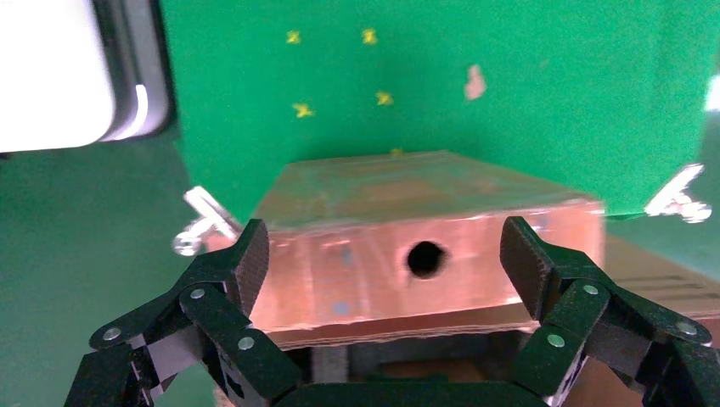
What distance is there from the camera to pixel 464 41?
37.4cm

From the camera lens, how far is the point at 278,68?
367mm

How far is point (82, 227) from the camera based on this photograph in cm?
42.3

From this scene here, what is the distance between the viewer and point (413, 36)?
369 millimetres

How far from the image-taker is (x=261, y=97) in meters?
0.374

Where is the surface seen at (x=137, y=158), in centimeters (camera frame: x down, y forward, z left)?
(-5.3, 40.0, 24.5)

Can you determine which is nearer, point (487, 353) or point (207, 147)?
point (207, 147)

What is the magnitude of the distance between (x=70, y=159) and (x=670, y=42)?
0.655 m

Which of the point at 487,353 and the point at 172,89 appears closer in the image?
the point at 172,89

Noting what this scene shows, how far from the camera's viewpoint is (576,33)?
14.88 inches

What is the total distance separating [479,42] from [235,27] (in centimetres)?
24.2

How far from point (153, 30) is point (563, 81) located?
1.362 ft

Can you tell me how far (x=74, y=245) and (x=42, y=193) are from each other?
0.217 ft

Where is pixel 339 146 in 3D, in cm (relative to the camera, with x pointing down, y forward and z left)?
(-6.5, 39.4, 2.5)

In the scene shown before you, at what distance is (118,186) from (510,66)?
44.4 cm

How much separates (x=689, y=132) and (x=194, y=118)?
21.45 inches

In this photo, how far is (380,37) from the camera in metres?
0.367

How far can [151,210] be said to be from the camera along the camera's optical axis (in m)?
0.418

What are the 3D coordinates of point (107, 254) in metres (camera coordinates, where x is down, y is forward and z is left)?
(0.056, 0.433, 0.301)

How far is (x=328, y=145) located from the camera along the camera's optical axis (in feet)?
1.288
